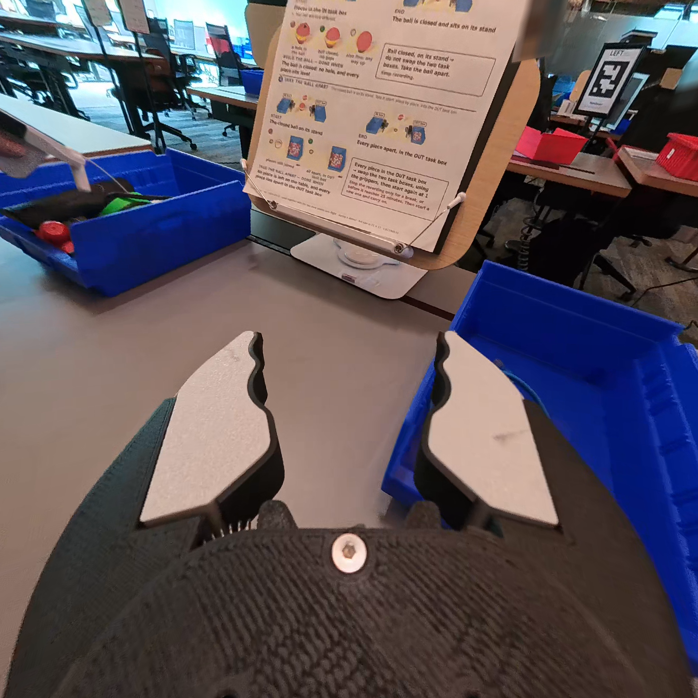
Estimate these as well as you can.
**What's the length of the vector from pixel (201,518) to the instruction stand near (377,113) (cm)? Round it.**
My estimate is 44 centimeters.

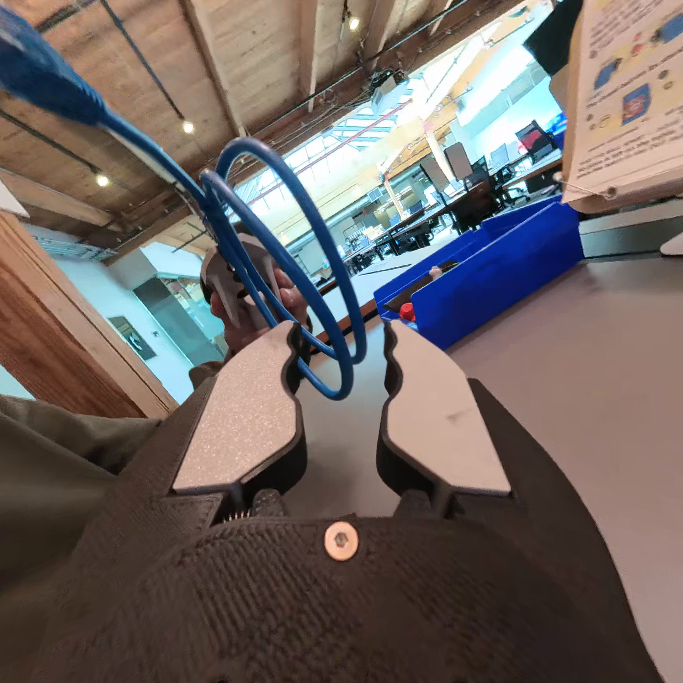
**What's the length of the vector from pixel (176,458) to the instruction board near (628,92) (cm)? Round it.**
My estimate is 47 centimeters.

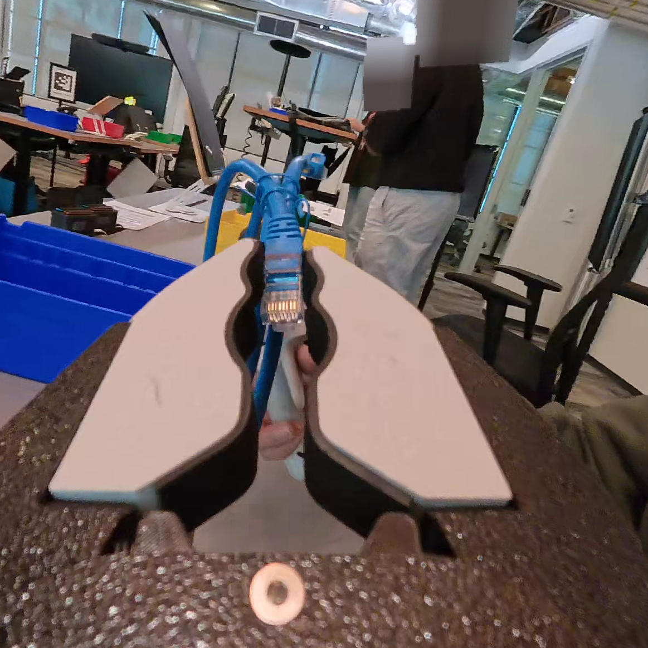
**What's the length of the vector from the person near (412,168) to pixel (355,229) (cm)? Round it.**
My estimate is 47 centimeters.

